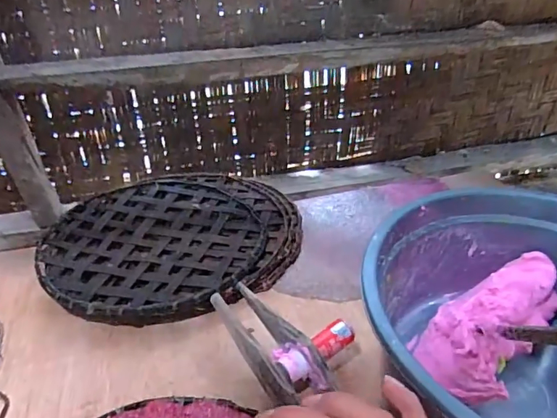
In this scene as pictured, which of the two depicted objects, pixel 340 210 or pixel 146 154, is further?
pixel 146 154

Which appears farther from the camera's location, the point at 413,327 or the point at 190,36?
the point at 190,36

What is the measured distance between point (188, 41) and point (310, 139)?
32.0cm

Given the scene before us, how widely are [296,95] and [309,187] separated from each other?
0.198m

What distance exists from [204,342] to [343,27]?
2.143 feet

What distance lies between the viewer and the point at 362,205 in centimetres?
89.5

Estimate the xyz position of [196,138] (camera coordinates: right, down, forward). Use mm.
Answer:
(-174, -148, 995)

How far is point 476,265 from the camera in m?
0.690

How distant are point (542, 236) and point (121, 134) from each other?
782 millimetres

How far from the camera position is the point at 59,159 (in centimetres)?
95.5

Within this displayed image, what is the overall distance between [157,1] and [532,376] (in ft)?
2.880

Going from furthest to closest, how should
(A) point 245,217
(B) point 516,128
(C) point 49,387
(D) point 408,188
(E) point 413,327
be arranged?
(B) point 516,128 → (D) point 408,188 → (A) point 245,217 → (E) point 413,327 → (C) point 49,387

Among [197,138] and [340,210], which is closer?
[340,210]

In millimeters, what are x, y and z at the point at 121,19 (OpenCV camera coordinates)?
(-292, -352, 881)

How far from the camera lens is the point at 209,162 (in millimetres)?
1029

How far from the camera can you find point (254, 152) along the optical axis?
1.029 meters

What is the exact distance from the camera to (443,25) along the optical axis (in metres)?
0.985

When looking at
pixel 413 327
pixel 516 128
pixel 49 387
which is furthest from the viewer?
pixel 516 128

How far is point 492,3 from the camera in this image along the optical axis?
0.975 meters

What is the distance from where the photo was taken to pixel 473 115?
1124mm

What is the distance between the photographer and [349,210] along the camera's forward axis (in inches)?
34.92

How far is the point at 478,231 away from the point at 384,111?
44.9cm

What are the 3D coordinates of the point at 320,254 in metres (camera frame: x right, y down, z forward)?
(0.072, 0.077, 0.794)
